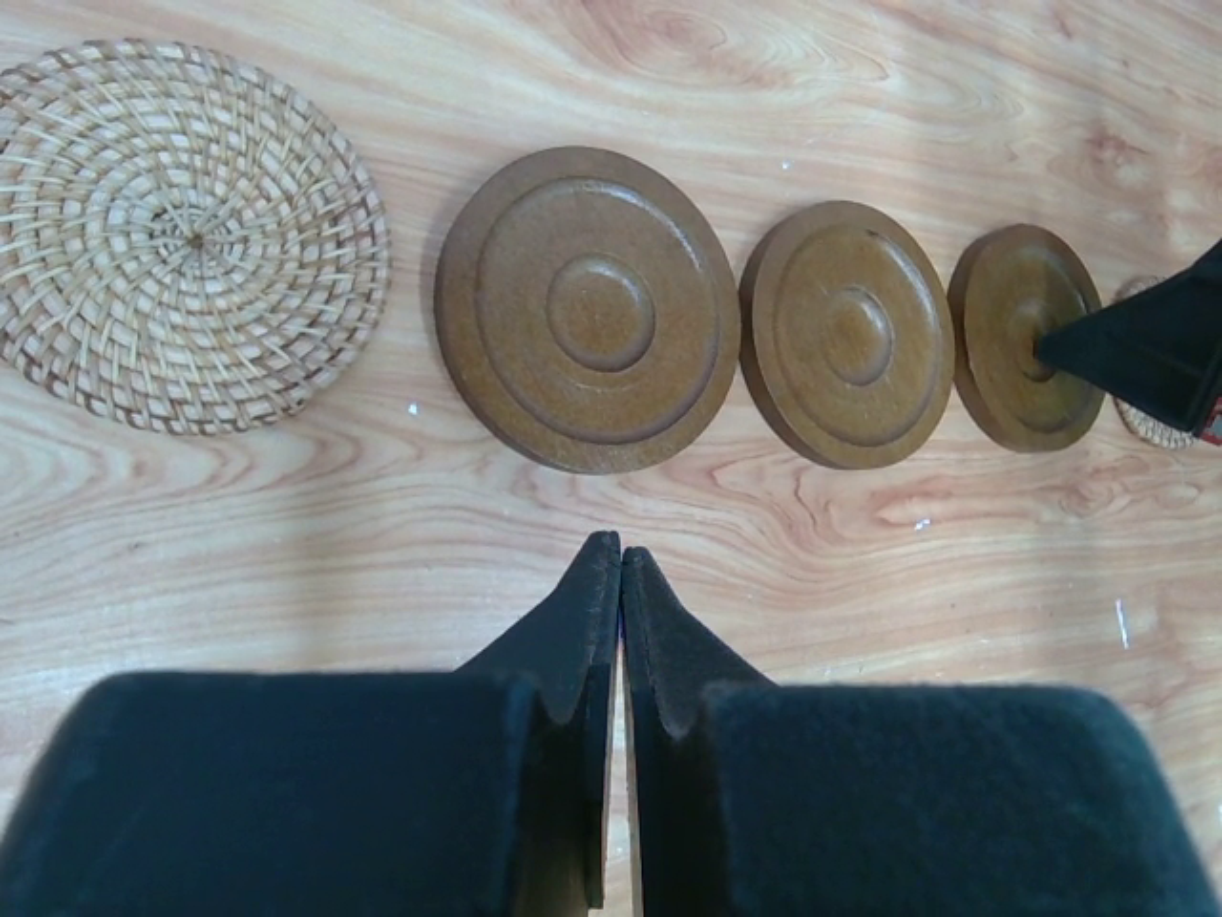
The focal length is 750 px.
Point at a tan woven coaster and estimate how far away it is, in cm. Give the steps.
Pixel: (182, 234)
Edge pixels: (195, 48), (195, 434)
Apparent size = 434 - 48 = 386 px
Real size ≈ 10.8 cm
Depth = focal length × real size / apparent size = 750 × 10.8 / 386 = 21.0 cm
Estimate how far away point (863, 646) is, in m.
0.307
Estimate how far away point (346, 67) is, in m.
0.226
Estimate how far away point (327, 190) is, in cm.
21.8
